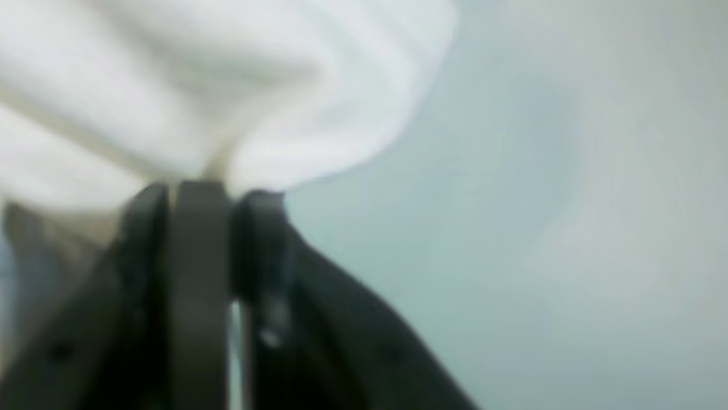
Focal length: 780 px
Seen from the camera, of the surface at column 666, row 373 and the surface at column 393, row 377 the further one is the surface at column 666, row 373.
Relative to the camera, the surface at column 465, row 342 sits at a depth of 18.1 cm.
The surface at column 721, row 302 lies at roughly 19.5 cm from the camera.
From the camera's viewpoint, the farther of the surface at column 208, row 141 and the surface at column 538, row 191 is the surface at column 538, row 191.
The segment joining the surface at column 208, row 141 and the surface at column 538, row 191 has a length of 8.2 cm.
Seen from the camera, the surface at column 502, row 197 lies at a depth of 17.8 cm.
The 3D distance between the surface at column 465, row 342 and the surface at column 502, row 197 comes to 3.4 cm.
